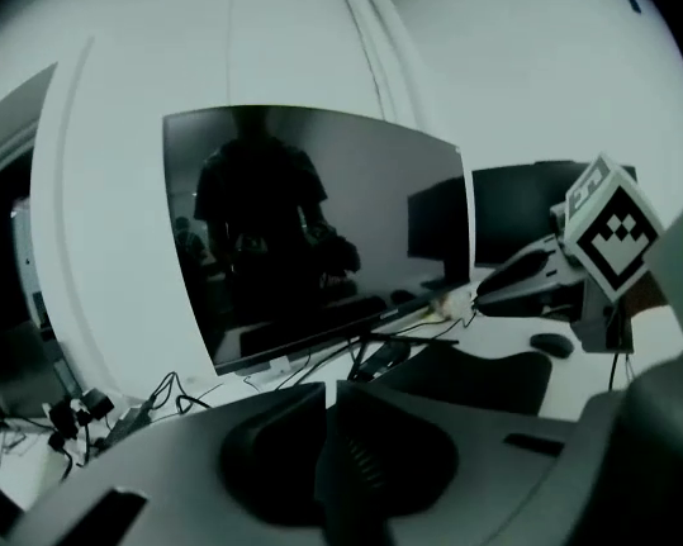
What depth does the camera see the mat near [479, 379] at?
268 millimeters

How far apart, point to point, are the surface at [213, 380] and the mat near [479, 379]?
535 millimeters

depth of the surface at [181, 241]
184 millimeters

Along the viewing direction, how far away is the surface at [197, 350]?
358 millimeters

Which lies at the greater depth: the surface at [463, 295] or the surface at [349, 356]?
the surface at [463, 295]

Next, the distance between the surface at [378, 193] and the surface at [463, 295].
367 millimeters

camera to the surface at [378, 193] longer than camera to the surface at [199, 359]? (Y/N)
N

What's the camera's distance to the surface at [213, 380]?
329 millimeters

